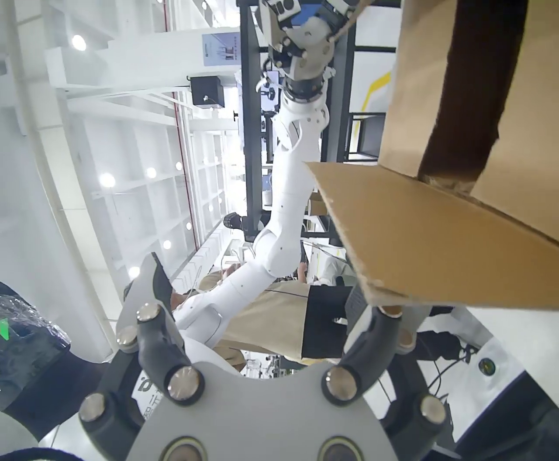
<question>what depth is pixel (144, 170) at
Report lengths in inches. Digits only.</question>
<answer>147.4</answer>
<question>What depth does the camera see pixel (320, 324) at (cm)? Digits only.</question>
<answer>87.3</answer>
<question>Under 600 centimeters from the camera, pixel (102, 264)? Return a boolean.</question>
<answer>true</answer>
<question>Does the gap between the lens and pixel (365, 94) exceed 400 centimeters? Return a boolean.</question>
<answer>false</answer>
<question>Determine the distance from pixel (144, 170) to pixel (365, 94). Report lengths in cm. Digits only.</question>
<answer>372.3</answer>
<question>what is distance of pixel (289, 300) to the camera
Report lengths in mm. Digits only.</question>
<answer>928</answer>
